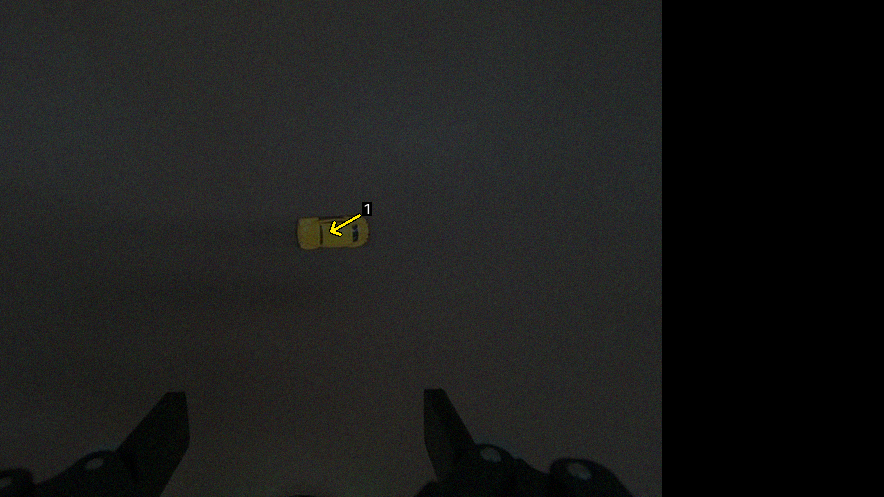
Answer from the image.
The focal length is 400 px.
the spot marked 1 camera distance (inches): 22.7
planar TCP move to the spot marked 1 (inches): 0.5 right, 1.5 up
